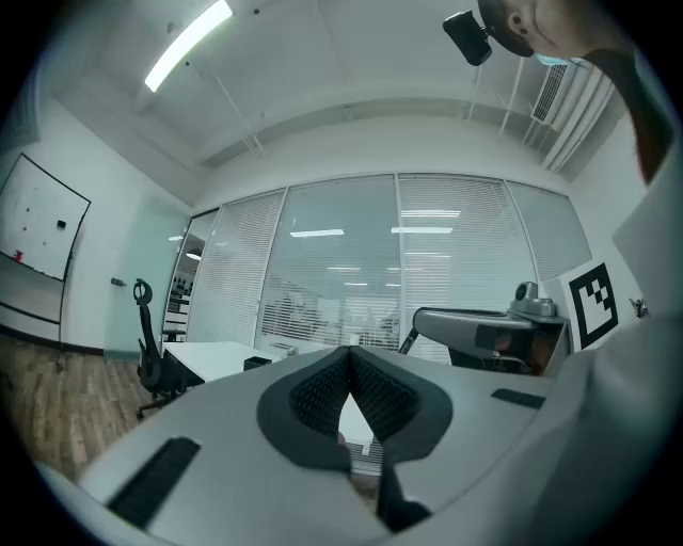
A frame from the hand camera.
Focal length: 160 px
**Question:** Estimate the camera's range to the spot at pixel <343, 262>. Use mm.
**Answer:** Approximately 1172 millimetres

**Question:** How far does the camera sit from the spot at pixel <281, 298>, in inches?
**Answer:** Approximately 47 inches

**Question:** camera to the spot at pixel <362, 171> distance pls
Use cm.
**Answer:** Approximately 140 centimetres

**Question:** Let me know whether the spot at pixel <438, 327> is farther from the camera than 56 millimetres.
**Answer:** Yes

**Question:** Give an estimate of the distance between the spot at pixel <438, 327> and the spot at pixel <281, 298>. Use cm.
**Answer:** Approximately 122 centimetres

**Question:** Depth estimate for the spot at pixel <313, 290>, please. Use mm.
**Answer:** Approximately 1157 millimetres

